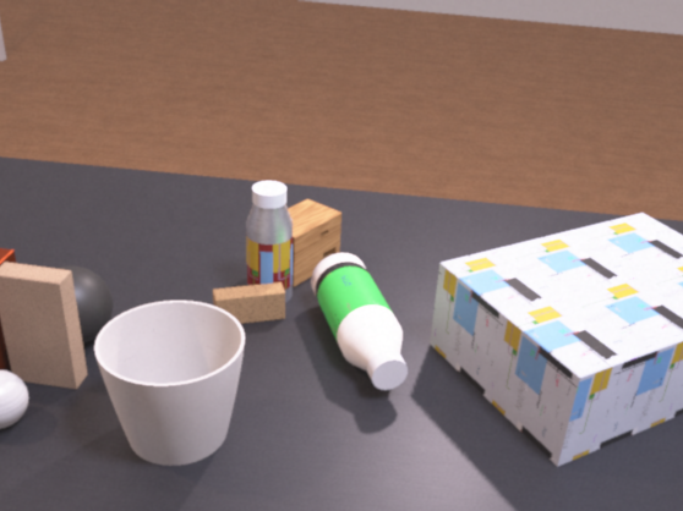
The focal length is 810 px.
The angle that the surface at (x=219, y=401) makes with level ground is 80 deg.
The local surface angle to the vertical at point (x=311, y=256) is 0 deg.
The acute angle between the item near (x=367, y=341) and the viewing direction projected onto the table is 17 deg.
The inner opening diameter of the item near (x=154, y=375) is 98 mm.
